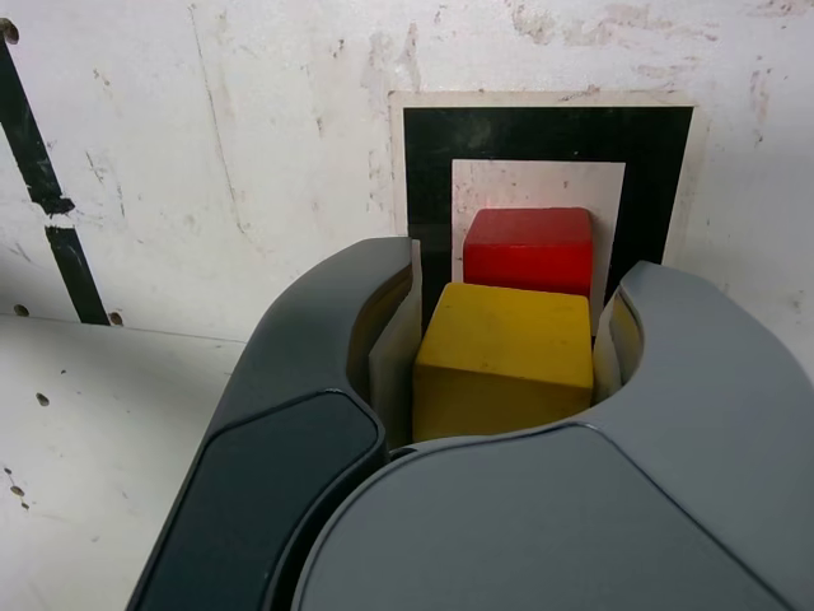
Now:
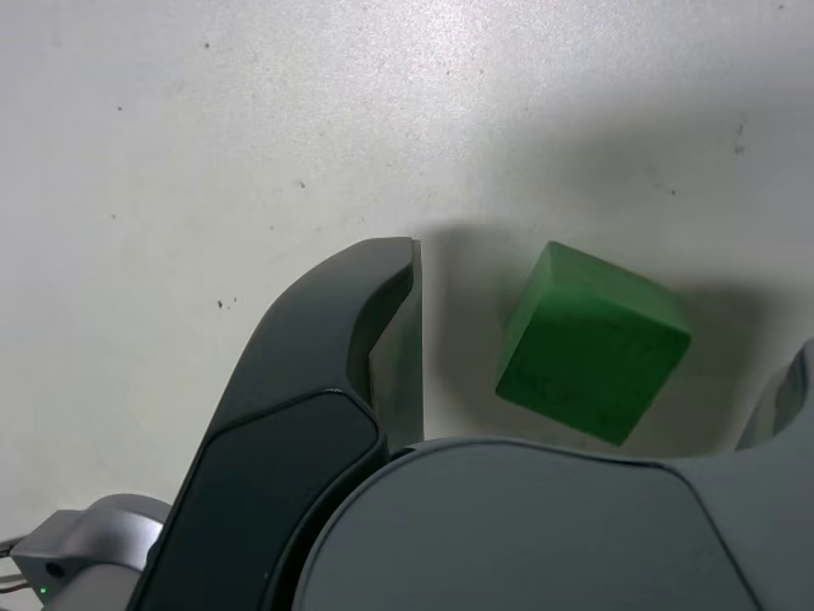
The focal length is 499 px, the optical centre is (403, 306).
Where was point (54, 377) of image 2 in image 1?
out of view
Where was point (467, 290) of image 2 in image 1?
out of view
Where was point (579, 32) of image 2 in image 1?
out of view
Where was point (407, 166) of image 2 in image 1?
out of view
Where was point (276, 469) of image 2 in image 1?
on the gripper
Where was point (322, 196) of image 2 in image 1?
out of view
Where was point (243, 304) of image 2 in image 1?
out of view
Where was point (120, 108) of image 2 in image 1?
out of view
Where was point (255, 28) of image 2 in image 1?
out of view
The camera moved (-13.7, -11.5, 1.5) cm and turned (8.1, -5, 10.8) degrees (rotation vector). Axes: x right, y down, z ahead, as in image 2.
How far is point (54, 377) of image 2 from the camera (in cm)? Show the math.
In image 1: out of view, so can't triangulate
Depth ≈ 24.7 cm
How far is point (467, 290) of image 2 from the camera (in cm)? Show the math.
In image 1: out of view, so can't triangulate
Depth ≈ 17.3 cm
